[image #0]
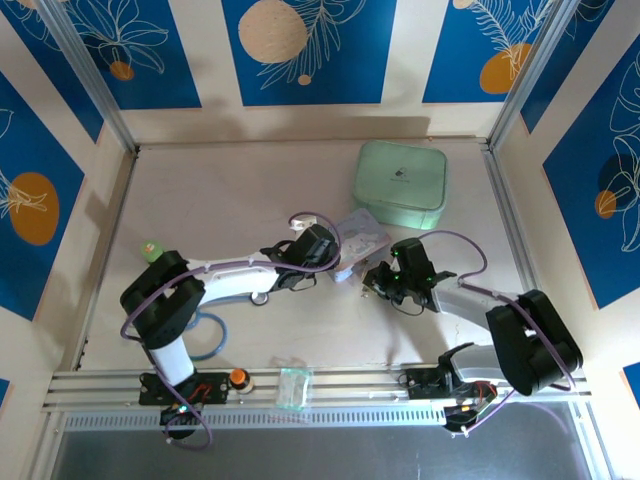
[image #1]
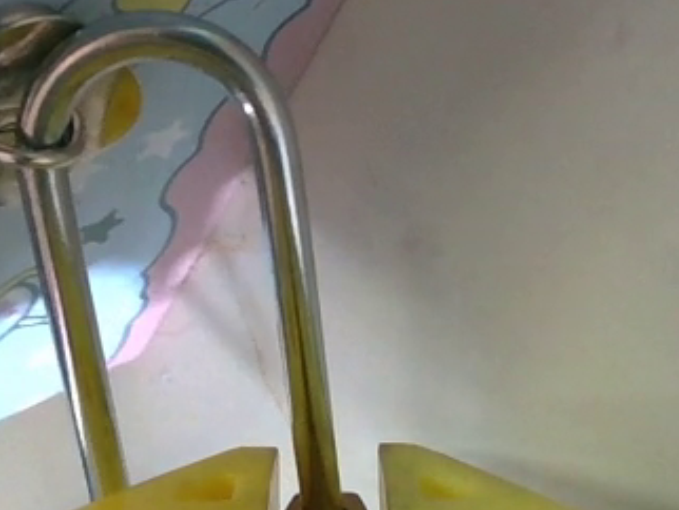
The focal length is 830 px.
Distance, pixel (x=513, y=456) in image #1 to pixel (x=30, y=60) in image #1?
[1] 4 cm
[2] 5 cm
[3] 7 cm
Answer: 3
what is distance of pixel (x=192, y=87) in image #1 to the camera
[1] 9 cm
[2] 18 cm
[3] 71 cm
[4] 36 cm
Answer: 1
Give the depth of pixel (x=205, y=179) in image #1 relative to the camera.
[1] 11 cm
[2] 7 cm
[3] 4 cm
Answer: 1
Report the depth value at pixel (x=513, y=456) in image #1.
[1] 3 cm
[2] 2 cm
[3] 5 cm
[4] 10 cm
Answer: 4
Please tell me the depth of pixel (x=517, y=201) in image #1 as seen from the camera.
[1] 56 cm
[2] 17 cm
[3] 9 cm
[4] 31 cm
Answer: 3
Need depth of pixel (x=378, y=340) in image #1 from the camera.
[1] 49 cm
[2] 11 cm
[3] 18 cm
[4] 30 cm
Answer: 2
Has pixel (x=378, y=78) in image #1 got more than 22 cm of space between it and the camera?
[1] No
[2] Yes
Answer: 1
